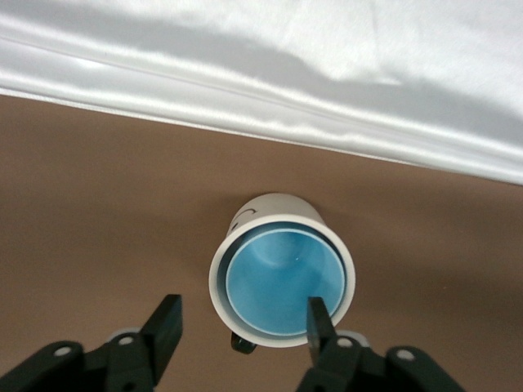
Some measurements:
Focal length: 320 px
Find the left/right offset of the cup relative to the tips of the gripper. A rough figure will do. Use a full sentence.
The left/right gap between the gripper fingers and the cup measures 2 centimeters right.

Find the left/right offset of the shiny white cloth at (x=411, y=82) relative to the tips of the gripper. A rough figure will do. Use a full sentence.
The left/right gap between the gripper fingers and the shiny white cloth measures 13 centimeters right.

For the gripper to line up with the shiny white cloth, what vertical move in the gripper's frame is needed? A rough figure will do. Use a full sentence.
In the gripper frame, the shiny white cloth's up/down displacement from the approach line is 15 centimeters up.

